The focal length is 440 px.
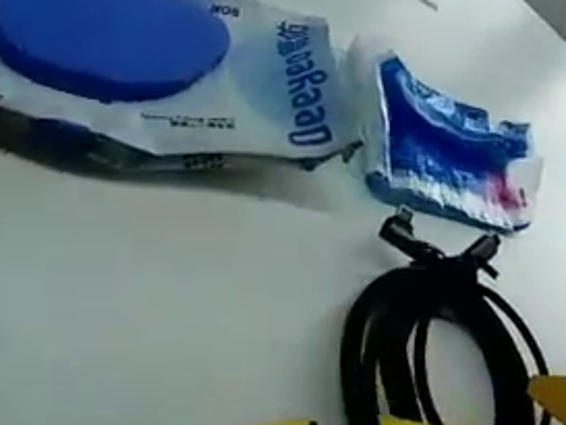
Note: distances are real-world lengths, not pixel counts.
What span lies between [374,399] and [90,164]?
0.119 m

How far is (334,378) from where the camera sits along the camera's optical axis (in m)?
0.137

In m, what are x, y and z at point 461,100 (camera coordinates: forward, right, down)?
(0.304, 0.132, -0.086)

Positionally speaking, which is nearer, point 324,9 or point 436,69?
point 324,9

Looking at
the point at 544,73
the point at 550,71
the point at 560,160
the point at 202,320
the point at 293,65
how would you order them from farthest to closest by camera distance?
the point at 550,71 > the point at 544,73 > the point at 560,160 > the point at 293,65 > the point at 202,320

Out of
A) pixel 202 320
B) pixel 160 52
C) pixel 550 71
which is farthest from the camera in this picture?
pixel 550 71

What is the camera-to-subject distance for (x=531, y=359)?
7.51 inches

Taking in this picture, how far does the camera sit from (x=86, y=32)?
0.467 ft

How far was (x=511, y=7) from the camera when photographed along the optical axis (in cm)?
72.3

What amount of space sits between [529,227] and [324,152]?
7.44 inches

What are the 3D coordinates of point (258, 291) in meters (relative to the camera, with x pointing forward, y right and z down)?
(0.141, -0.008, 0.025)

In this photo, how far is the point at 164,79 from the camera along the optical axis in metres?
0.151

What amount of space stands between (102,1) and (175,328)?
0.434 feet

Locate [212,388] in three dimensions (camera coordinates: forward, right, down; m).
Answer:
(0.116, -0.021, 0.049)

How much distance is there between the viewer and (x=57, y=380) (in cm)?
9.7

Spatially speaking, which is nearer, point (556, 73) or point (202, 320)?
point (202, 320)

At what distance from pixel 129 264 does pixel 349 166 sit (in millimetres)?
110

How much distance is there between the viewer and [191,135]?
0.143 metres

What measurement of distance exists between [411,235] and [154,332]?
108mm

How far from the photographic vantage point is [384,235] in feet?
0.562

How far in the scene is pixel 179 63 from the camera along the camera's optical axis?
0.520 ft

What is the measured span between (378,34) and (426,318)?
214 mm
